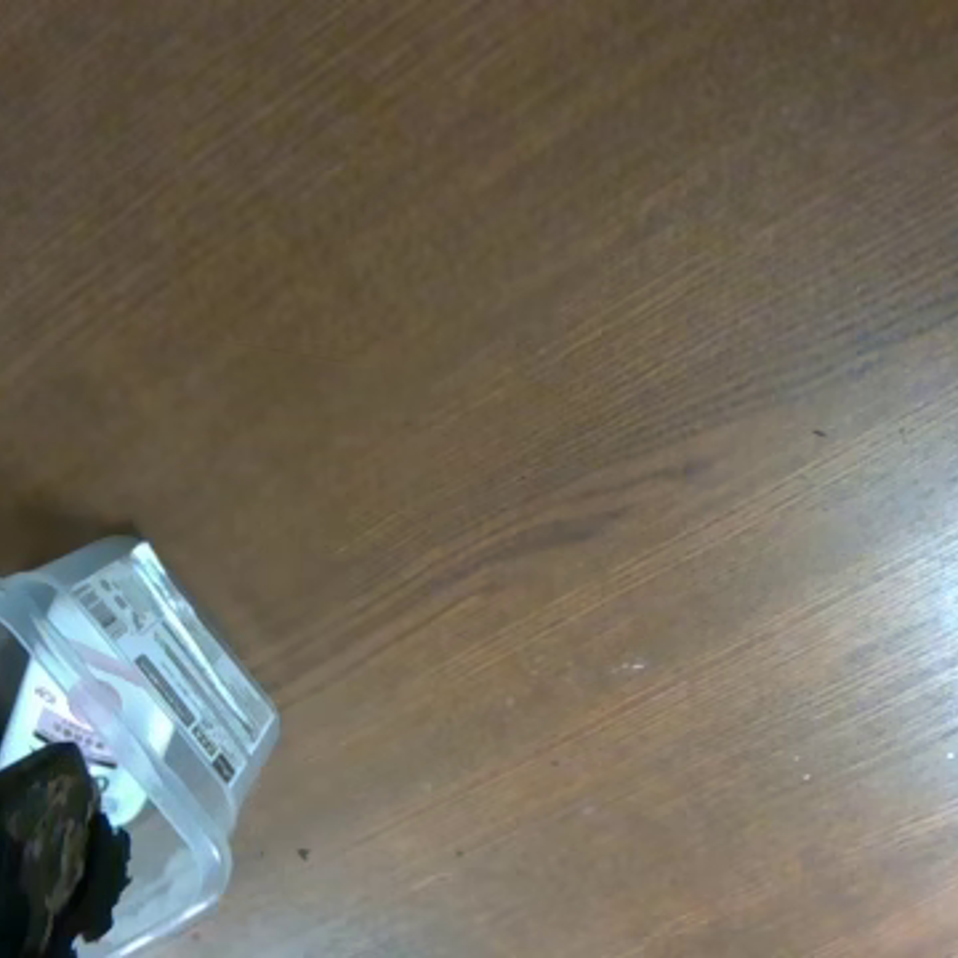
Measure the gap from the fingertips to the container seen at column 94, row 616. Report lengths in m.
0.251 m in a straight line.

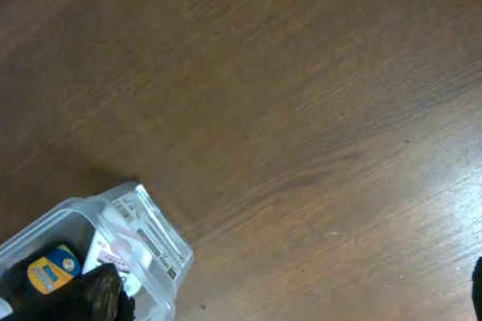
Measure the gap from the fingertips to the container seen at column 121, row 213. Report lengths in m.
0.251 m in a straight line.

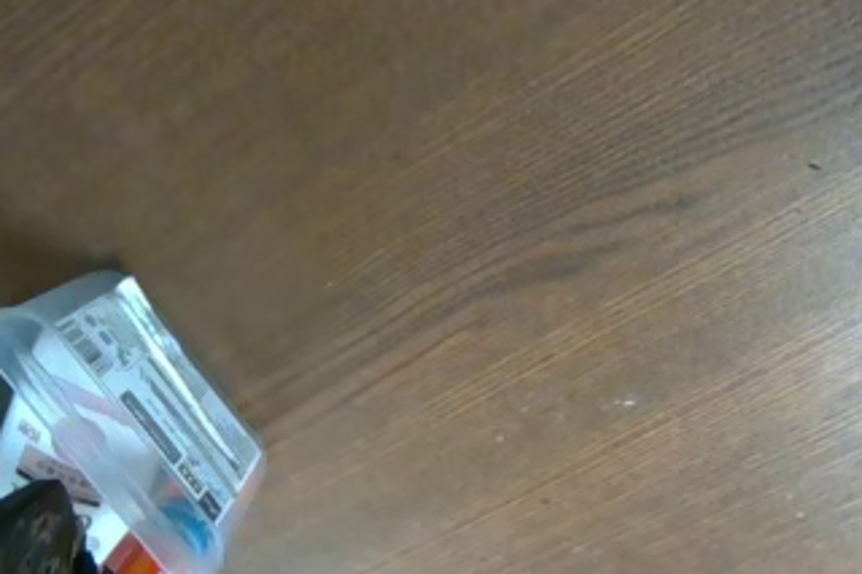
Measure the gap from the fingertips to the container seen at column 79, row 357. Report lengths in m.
0.249 m in a straight line.

